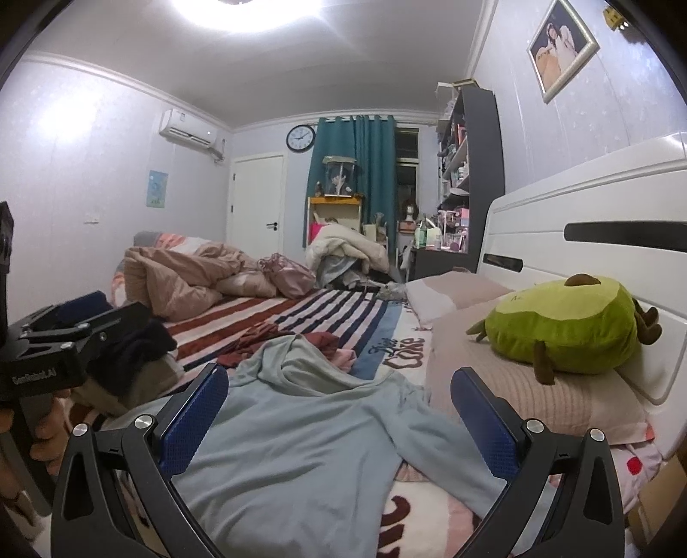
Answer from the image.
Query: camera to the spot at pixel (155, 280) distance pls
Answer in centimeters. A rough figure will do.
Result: Somewhere near 74 cm.
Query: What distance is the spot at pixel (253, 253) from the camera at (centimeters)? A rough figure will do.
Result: It's 354 cm away.
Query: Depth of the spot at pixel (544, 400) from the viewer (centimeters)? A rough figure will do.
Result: Depth: 28 cm.
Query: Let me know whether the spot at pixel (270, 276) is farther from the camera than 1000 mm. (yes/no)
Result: yes
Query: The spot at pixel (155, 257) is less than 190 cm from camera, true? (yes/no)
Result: yes
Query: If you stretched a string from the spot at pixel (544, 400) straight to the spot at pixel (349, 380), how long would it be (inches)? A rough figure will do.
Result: My estimate is 15 in.
